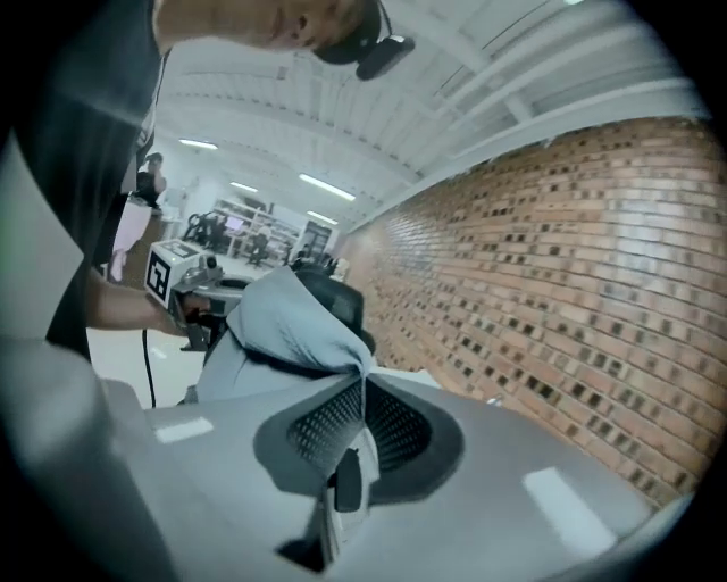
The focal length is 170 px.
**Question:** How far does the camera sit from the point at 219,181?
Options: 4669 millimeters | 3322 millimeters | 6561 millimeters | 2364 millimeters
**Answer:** 3322 millimeters

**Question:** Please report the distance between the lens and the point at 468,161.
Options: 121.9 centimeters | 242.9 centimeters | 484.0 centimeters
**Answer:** 121.9 centimeters

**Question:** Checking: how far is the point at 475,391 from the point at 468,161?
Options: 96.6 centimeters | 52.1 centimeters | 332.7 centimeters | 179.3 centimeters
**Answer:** 179.3 centimeters

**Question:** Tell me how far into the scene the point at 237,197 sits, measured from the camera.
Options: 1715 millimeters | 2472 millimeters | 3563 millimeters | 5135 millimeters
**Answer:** 3563 millimeters

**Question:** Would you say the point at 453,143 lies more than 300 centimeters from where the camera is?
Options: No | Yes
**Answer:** No

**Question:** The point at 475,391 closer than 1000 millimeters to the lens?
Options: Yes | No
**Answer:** Yes

